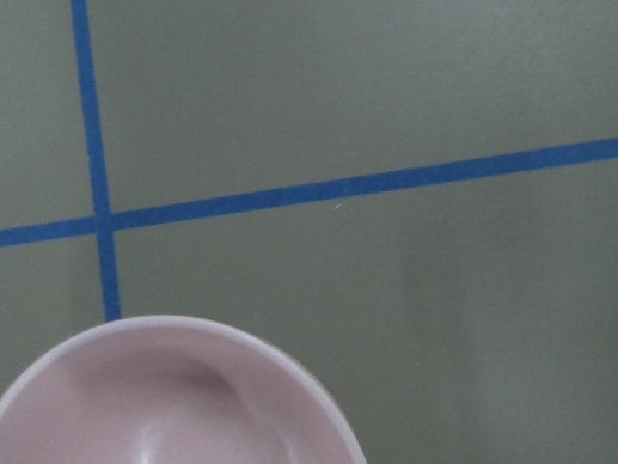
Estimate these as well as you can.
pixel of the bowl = (x=157, y=437)
